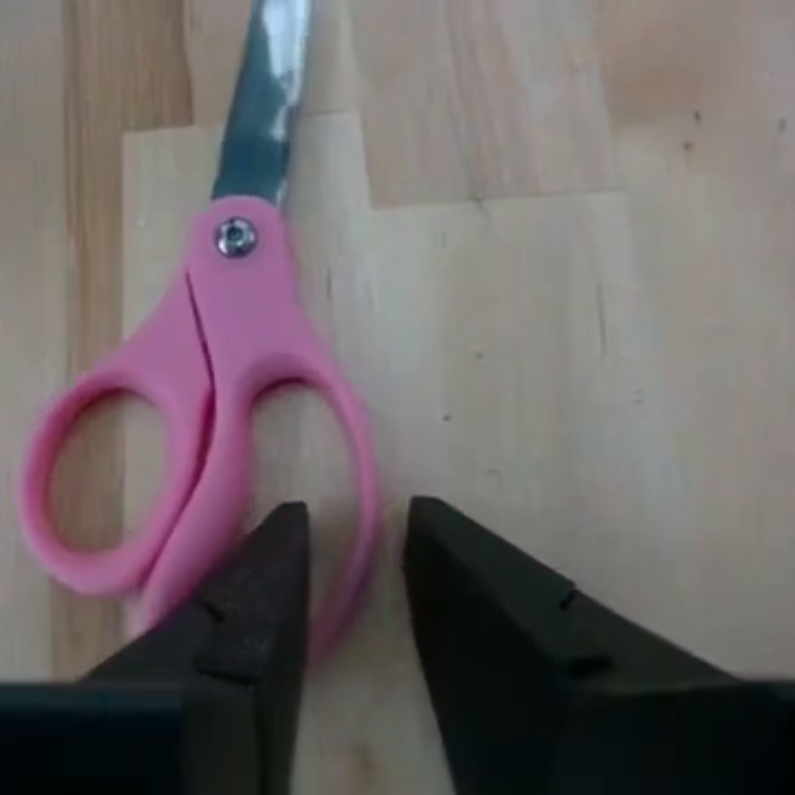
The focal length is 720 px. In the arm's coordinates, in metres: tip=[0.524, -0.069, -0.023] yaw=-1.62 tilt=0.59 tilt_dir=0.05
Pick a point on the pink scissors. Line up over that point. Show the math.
Pink scissors: pixel (210, 420)
Spot straight below the gripper: (359, 529)
Offset right in the picture ≈ -0.021 m
Offset up in the picture ≈ 0.015 m
Picture right, in the arm's axes = (cos(yaw), sin(yaw)) = (cos(-1.62), sin(-1.62)) = (-0.049, -0.999)
Picture up, in the arm's axes = (-sin(yaw), cos(yaw)) = (0.999, -0.049)
Move = offset right * picture right + offset up * picture up = -0.021 * (-0.049, -0.999) + 0.015 * (0.999, -0.049) = (0.016, 0.020) m
New position = tip + move = (0.524, -0.069) + (0.016, 0.020) = (0.540, -0.049) m
Length of the move = sqrt(0.016^2 + 0.020^2) = 0.026 m
Already lined up (within 0.02 m)? 0.026 >= 0.02, so no
